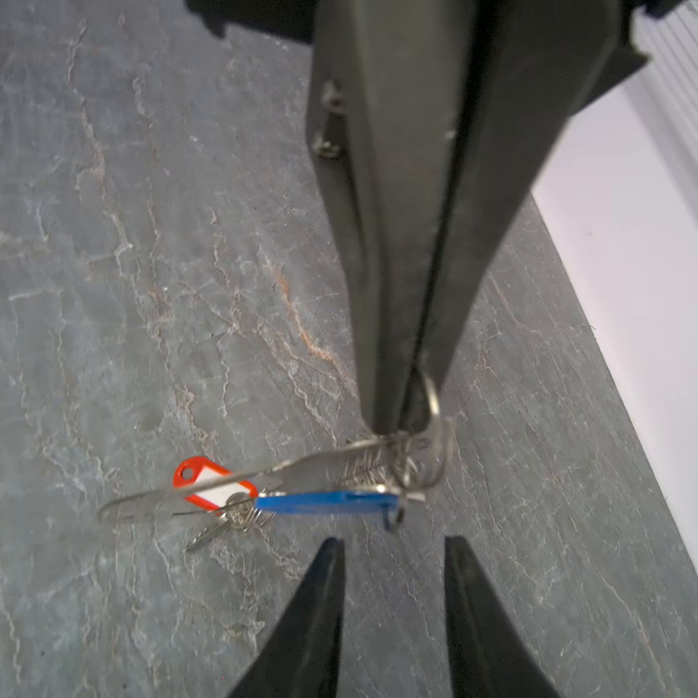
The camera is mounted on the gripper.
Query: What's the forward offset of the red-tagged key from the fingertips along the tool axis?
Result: Estimated 4.2 inches.
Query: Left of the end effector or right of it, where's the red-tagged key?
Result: Left, as far as I can tell.
